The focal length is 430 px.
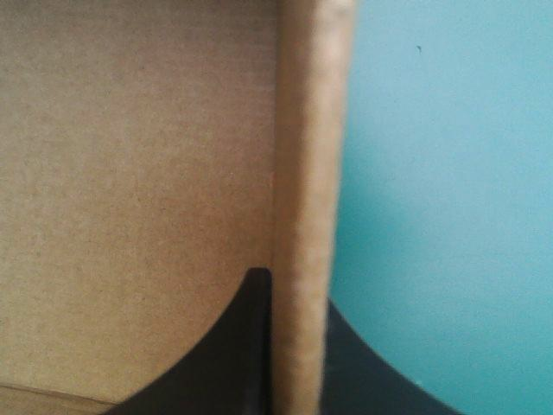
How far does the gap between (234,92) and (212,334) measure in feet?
0.28

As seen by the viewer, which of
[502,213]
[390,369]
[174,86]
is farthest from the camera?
[502,213]

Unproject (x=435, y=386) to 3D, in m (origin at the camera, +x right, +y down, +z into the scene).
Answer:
(0.082, 0.102, 0.220)

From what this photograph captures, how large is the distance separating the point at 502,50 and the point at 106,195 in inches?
7.52

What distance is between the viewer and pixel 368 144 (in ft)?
0.71

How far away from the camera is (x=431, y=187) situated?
8.46 inches

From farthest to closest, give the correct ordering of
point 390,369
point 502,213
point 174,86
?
point 502,213 → point 174,86 → point 390,369

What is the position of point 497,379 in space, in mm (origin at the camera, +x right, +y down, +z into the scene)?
(111, 97, 216)

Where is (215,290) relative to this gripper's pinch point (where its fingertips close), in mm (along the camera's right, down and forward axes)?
(-23, 5, 34)

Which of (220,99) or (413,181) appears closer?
(220,99)

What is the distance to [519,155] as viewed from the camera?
209 mm

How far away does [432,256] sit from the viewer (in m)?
0.22

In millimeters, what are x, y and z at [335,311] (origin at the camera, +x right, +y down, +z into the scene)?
(13, 28, 95)

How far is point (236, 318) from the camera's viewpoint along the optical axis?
9.0 centimetres

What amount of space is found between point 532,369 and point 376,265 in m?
0.09

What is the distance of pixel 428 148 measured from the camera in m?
0.21

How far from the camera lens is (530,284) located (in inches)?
8.33

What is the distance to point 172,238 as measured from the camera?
0.502 feet

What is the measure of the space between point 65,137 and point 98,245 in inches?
1.57

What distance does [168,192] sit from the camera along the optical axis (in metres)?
0.15

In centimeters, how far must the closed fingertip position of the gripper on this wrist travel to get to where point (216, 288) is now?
4.2

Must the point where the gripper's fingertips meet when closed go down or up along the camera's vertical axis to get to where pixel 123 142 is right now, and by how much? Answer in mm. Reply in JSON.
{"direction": "up", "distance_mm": 48}

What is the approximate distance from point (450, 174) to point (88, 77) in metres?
0.17

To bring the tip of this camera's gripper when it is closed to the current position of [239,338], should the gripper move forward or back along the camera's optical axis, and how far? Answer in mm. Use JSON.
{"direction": "back", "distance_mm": 40}

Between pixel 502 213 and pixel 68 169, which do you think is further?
pixel 502 213
